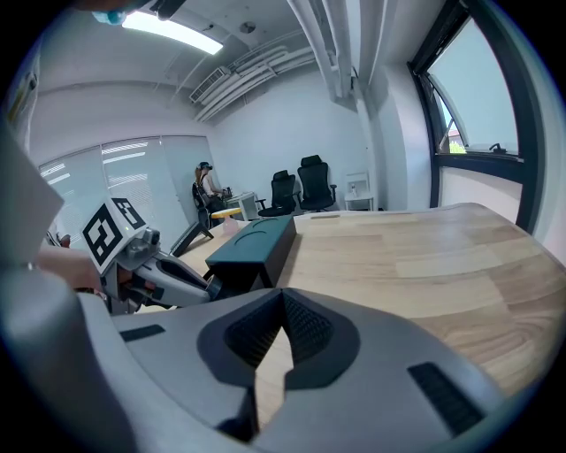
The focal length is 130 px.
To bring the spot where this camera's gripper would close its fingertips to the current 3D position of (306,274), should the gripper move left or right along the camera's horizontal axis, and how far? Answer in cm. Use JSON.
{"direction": "right", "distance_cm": 5.1}

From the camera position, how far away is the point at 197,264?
40.8 cm

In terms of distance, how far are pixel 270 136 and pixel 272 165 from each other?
1.872 ft

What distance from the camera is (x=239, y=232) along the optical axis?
0.387 meters

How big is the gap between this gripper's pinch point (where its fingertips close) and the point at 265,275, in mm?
125

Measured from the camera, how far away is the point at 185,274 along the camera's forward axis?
0.571 feet

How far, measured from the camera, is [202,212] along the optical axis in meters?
2.293

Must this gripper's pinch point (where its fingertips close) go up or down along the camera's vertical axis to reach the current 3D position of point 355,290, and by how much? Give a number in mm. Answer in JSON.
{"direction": "down", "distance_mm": 55}

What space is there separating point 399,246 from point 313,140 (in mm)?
2356

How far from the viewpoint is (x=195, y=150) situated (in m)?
2.440

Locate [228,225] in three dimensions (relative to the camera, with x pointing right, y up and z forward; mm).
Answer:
(-270, -9, 619)

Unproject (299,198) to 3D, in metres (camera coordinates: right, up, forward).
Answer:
(0.251, 0.411, 2.188)

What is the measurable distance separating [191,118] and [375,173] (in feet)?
12.448

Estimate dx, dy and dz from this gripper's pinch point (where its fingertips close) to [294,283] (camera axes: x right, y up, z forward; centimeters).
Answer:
(2.7, -6.1, 13.2)

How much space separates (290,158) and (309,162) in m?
0.406

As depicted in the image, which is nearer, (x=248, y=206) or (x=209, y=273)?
(x=209, y=273)

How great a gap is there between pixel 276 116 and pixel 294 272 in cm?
278.5

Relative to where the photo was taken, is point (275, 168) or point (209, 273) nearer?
point (209, 273)

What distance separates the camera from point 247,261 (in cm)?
22.1

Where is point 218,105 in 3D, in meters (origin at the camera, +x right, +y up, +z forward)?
(-1.318, 2.373, 2.013)

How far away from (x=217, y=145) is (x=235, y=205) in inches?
62.11

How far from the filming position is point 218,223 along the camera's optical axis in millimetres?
2564

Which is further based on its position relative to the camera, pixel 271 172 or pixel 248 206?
pixel 248 206

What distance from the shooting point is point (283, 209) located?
213.6cm

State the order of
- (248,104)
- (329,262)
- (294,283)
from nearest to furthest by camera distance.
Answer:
(294,283), (329,262), (248,104)

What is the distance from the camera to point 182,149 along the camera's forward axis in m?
2.171

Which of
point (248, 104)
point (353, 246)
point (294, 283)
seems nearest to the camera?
point (294, 283)
